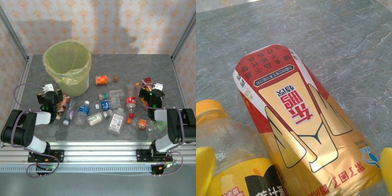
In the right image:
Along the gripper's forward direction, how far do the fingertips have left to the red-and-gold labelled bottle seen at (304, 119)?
Roughly 2.0cm.
